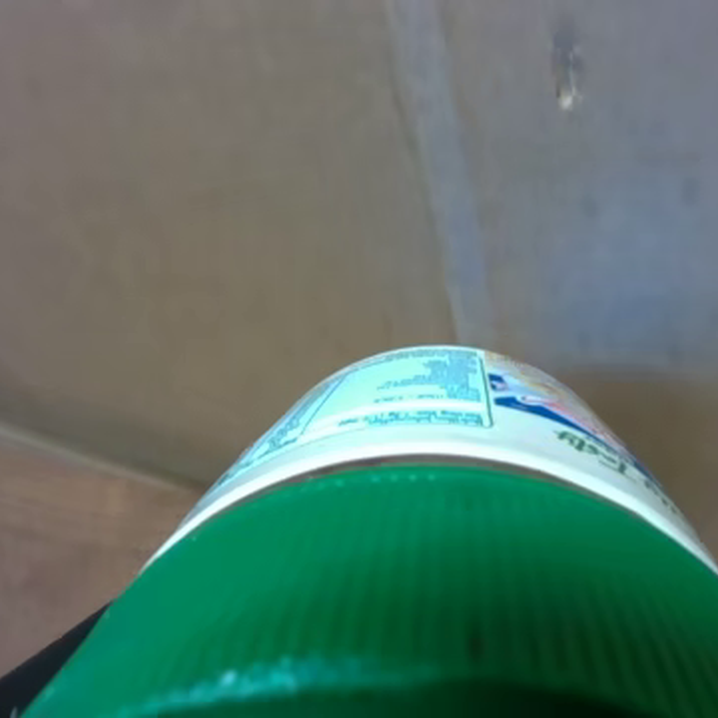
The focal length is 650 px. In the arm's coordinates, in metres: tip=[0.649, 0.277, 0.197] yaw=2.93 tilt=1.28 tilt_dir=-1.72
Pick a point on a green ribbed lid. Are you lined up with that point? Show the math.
Green ribbed lid: pixel (445, 579)
Where the gripper would land if lowered straight down: (438, 593)
Offset right in the image ≈ 0.008 m
Offset up in the image ≈ -0.019 m (measured in the arm's xy plane; from this camera angle, the point appears above the landing spot)
Image right, in the arm's axes = (cos(yaw), sin(yaw)) = (cos(2.93), sin(2.93)) = (-0.978, 0.210)
Image up, in the arm's axes = (-sin(yaw), cos(yaw)) = (-0.210, -0.978)
Move = offset right * image right + offset up * image up = 0.008 * (-0.978, 0.210) + (-0.019) * (-0.210, -0.978) = (-0.004, 0.020) m
Target = tip + move = (0.649, 0.277) + (-0.004, 0.020) = (0.645, 0.297) m
Distance to move = sqrt((-0.004)^2 + 0.020^2) = 0.02040 m
Lined up (within 0.02 m)? 0.02040 >= 0.02, so no
